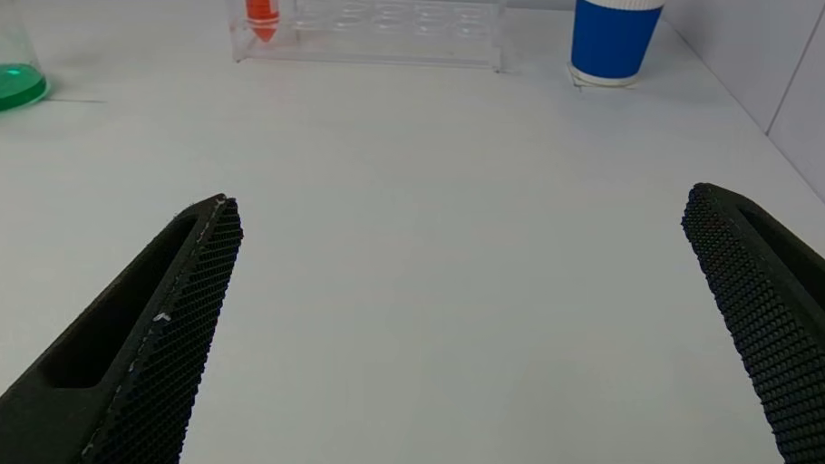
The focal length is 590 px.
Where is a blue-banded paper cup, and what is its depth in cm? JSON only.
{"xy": [619, 1], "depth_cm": 45.2}
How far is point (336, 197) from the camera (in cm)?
36.4
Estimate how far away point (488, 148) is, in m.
0.417
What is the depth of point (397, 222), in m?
0.347
